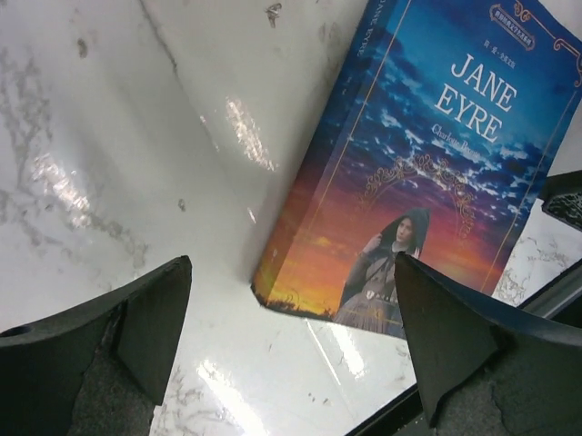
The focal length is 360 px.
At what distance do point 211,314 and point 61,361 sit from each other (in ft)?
0.467

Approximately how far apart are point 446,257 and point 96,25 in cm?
21.8

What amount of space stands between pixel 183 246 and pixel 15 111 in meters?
0.091

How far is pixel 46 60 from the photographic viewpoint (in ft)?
0.460

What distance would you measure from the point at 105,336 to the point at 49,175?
0.345 ft

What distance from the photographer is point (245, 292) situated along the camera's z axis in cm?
21.1

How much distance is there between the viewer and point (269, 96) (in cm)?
18.0

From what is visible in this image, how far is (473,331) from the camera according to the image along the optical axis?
8.2 centimetres

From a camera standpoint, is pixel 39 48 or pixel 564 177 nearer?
pixel 39 48

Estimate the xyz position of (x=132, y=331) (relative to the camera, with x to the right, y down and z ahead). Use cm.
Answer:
(-4.4, 3.0, 9.5)

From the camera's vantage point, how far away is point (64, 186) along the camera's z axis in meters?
0.156

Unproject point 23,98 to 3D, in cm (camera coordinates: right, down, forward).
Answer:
(-11.0, -4.9, 14.1)

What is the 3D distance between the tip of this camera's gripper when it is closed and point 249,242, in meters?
0.058

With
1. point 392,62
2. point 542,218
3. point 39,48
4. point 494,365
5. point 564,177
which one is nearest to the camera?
point 494,365

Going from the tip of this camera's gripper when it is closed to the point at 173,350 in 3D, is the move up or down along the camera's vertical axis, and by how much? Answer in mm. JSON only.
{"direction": "down", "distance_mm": 28}

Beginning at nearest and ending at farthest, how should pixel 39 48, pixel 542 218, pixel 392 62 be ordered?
pixel 39 48 → pixel 392 62 → pixel 542 218

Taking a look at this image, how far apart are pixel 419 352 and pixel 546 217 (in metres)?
0.261

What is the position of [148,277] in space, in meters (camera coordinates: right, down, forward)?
(-0.048, 0.019, 0.116)

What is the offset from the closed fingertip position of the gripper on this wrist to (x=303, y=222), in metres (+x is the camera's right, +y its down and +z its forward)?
(0.005, -0.017, 0.032)

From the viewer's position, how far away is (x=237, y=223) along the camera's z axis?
19.5 centimetres

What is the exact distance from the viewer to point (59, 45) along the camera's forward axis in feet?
0.460

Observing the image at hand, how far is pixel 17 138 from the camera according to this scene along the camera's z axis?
144 millimetres

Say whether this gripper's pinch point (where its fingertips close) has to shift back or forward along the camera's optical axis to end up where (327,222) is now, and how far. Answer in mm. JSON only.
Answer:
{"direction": "forward", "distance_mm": 37}

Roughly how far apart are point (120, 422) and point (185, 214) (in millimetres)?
108

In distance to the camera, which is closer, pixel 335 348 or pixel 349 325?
pixel 349 325

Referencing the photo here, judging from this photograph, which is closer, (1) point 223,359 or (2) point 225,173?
(2) point 225,173

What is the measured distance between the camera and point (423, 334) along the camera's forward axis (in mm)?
115
